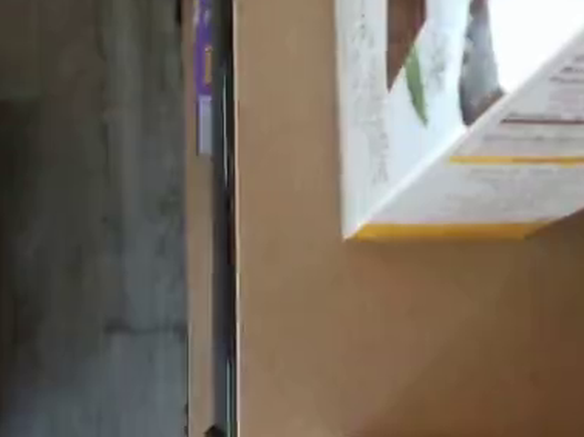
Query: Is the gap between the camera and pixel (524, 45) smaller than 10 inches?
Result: Yes
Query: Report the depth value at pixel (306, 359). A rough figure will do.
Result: 10 inches
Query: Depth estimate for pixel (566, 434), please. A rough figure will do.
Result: 10 inches
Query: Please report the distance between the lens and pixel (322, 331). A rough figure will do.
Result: 10 inches
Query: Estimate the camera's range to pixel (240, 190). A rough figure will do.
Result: 10 inches
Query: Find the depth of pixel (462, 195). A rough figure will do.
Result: 8 inches
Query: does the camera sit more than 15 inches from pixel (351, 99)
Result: No
